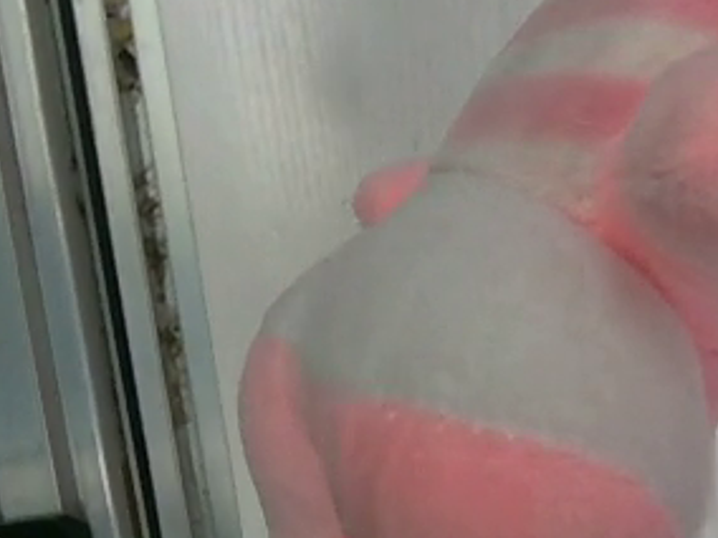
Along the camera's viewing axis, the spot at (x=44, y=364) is 34.7 centimetres out.
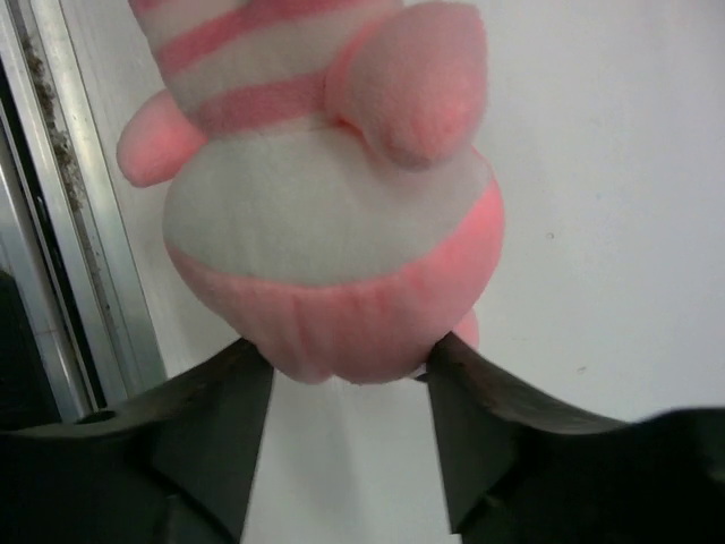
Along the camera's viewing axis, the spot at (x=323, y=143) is 9.8 centimetres out.
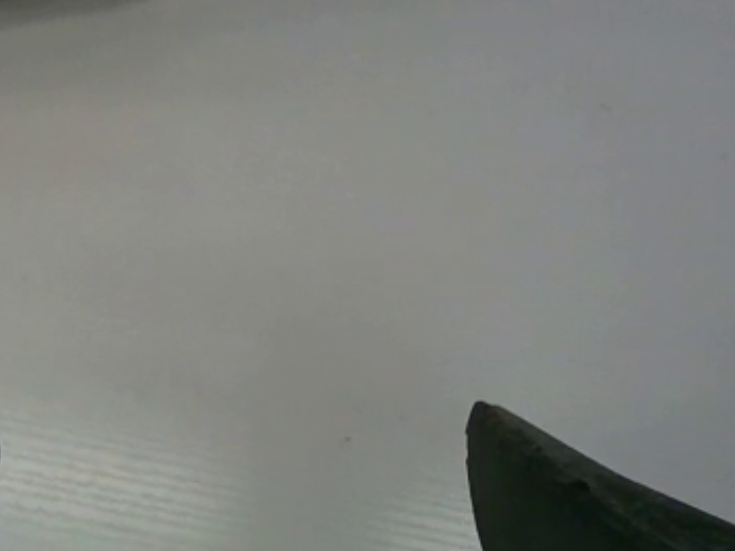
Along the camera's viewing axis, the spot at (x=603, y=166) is 38.8 centimetres out.
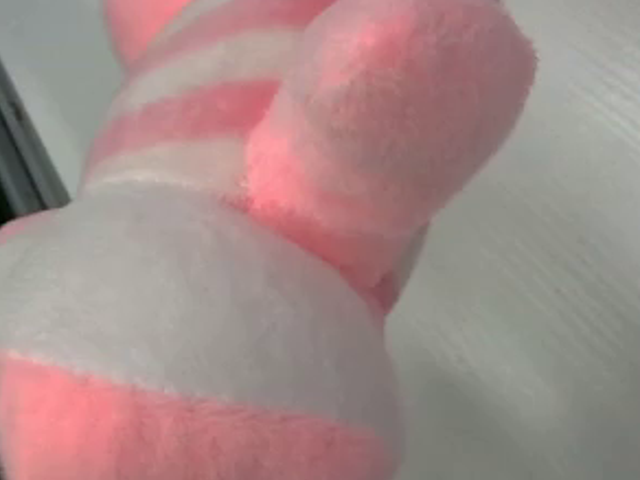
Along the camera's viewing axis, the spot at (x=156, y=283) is 9.4 centimetres out.
